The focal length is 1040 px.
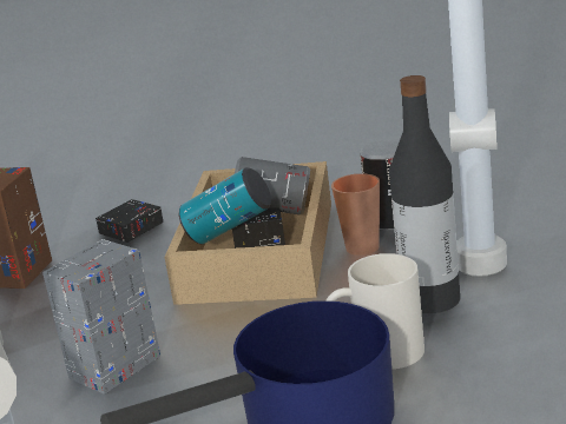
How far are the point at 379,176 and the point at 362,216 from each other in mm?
84

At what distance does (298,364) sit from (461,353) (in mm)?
193

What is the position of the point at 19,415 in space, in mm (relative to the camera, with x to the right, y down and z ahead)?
(-317, 245, 1236)

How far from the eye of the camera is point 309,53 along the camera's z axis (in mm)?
2481

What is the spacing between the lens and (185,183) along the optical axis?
183.8cm

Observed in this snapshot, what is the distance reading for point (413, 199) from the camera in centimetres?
127.2

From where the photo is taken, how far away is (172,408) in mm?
1029

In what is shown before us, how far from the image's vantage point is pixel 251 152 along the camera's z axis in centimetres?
193.4

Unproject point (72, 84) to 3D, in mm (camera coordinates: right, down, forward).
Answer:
(-516, -314, 2515)

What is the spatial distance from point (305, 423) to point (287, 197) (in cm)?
51.2

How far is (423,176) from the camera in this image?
4.127ft

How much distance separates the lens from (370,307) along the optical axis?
120.3 centimetres

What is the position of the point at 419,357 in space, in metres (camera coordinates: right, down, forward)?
(0.161, 0.172, 1.242)

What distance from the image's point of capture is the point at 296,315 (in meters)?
1.21

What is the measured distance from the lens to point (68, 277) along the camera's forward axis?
121.0cm
